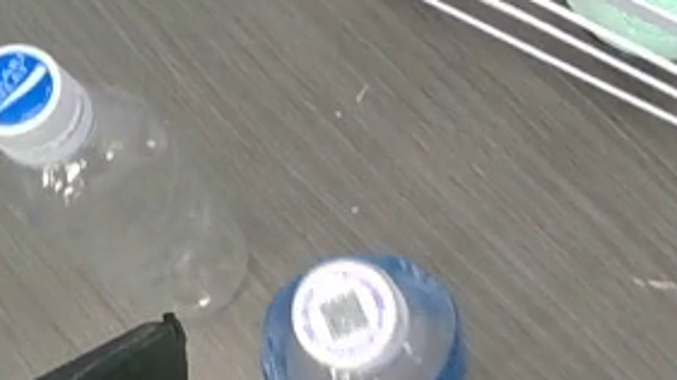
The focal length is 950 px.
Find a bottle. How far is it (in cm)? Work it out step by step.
Pixel: (109, 188)
Edges: (39, 229), (164, 135)
Size in the image = √((164 - 39)² + (229 - 135)²) = 156 px
Physical size ≈ 5.4 cm
Depth = focal length · physical size / size in the image = 950 · 5.4 / 156 = 32.9 cm
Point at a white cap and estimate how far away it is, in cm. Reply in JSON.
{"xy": [22, 102], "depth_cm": 27.6}
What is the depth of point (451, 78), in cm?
51.7
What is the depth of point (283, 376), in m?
0.288
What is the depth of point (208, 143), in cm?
50.4
